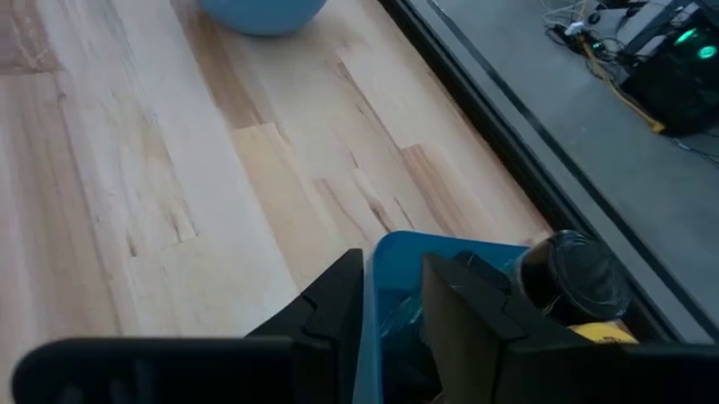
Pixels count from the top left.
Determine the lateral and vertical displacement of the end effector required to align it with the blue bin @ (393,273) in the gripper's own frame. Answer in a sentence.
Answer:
The in-plane displacement from the gripper axis to the blue bin @ (393,273) amounts to 0.8 cm to the right and 5.3 cm down.
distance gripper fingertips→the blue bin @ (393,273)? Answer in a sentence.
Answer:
The separation between the fingertips and the blue bin @ (393,273) measures 9.9 cm.
